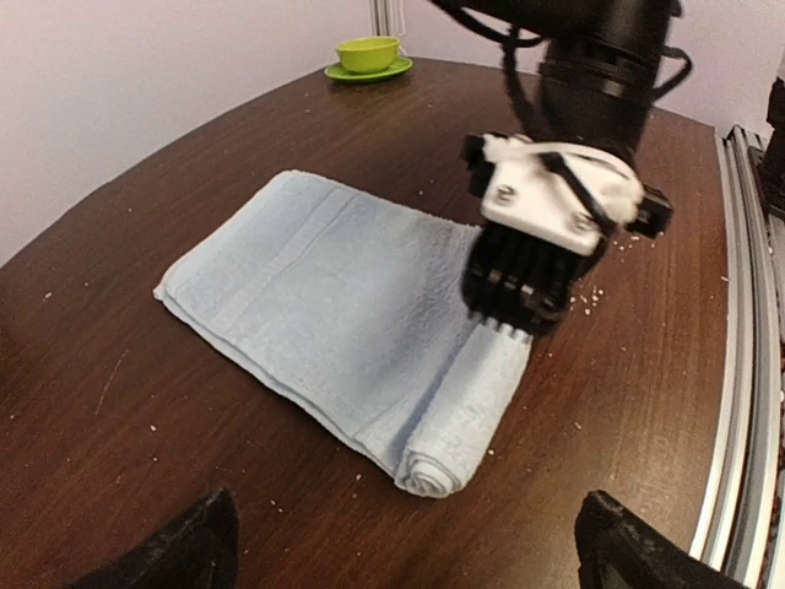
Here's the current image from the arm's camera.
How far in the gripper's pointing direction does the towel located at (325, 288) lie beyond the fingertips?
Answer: About 18.4 cm
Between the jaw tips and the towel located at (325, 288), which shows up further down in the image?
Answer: The jaw tips
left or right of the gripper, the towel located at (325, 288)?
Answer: Left
